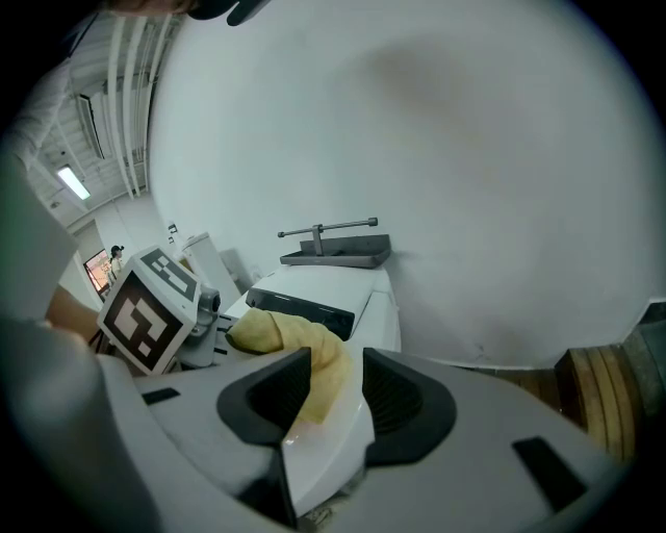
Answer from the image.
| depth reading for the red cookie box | Not in the image. |
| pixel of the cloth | (280, 334) |
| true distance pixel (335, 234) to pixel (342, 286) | 20.0 cm. |
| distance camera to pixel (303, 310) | 25.5 cm. |
